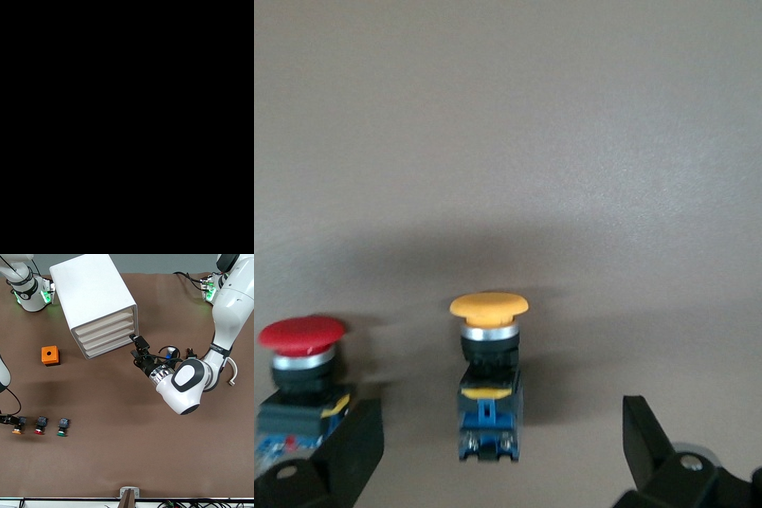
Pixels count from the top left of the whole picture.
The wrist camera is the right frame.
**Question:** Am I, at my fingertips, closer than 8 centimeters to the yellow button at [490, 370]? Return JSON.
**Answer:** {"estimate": true}

